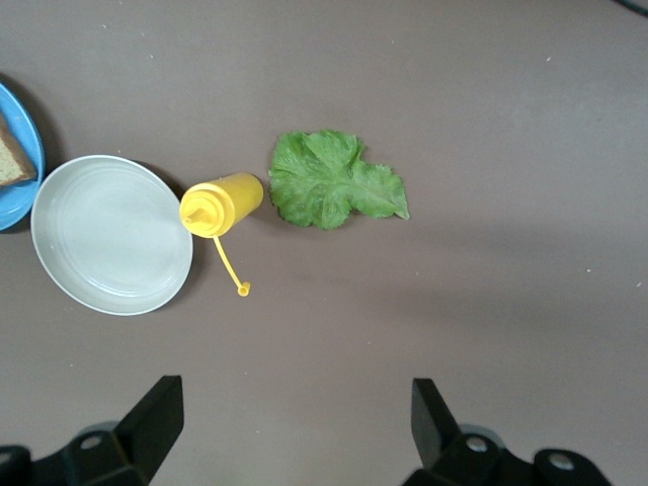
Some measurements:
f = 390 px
<question>Moving forward 20 cm along where it's aimed, does the hand stay short of the leaf?</question>
<answer>Yes.</answer>
<question>As the gripper's camera sees it, which way, up or down, to aim at the leaf?</question>
<answer>Shift up, then it points at the leaf.</answer>
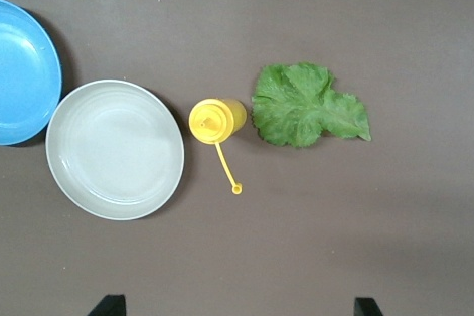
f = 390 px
<question>Moving forward 60 cm along where it's aimed, does the hand stay short of the yellow squeeze bottle?</question>
<answer>No.</answer>
<question>As the gripper's camera sees it, which way, up or down, to aim at the green lettuce leaf?</question>
<answer>Shift up, then it points at the green lettuce leaf.</answer>
